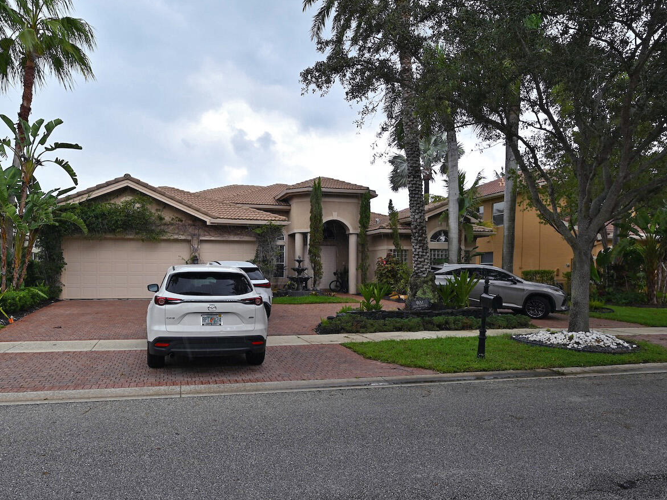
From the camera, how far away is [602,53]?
31.3 ft

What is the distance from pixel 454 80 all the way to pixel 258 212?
12473 millimetres

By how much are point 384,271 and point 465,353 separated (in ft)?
36.1

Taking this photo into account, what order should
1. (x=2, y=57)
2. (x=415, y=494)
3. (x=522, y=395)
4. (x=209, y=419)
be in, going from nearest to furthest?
(x=415, y=494), (x=209, y=419), (x=522, y=395), (x=2, y=57)

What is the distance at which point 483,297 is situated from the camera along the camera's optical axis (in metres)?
8.88

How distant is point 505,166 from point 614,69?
31.7ft

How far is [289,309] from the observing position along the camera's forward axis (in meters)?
16.3

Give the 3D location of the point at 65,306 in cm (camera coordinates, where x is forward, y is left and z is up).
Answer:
(1538, 879, -184)

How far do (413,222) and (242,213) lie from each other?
297 inches

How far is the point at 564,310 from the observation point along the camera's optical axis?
15918 mm

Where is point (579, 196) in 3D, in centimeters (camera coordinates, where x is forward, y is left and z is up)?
(1068, -472, 102)

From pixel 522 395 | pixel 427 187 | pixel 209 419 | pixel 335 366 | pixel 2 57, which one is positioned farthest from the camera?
pixel 427 187

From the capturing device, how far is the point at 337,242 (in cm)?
2469

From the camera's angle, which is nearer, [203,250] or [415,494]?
[415,494]

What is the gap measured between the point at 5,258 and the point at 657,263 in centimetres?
2229

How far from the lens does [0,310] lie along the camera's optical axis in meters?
11.9

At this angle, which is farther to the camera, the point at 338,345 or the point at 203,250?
the point at 203,250

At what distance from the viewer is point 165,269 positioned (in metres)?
18.3

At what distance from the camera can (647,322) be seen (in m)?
15.1

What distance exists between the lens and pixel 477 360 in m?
8.73

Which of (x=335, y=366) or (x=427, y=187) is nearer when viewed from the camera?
(x=335, y=366)

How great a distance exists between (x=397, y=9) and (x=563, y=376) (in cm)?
723

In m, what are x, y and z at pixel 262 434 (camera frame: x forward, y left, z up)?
(4.92, 0.72, -1.85)
